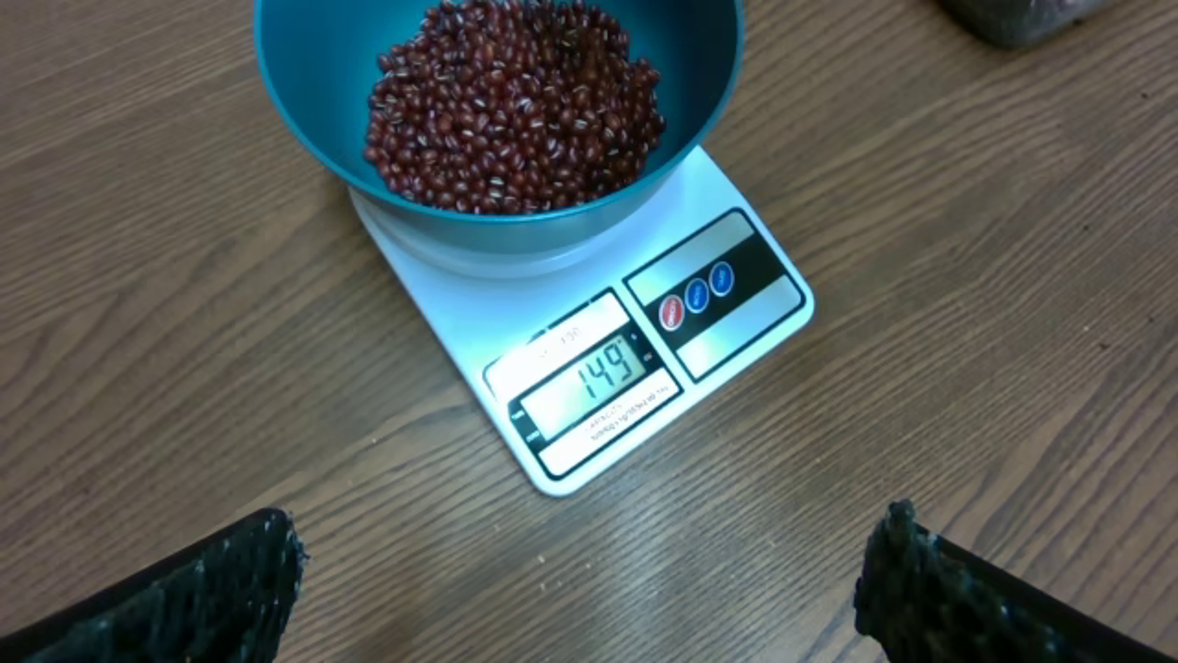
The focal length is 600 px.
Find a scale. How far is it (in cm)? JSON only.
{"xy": [595, 332], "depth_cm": 25.7}
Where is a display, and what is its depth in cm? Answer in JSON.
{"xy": [595, 378], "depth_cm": 25.3}
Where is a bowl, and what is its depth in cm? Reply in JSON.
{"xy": [321, 39], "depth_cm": 22.6}
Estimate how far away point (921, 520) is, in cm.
26.1
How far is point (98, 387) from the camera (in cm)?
25.8
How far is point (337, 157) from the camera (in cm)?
21.6
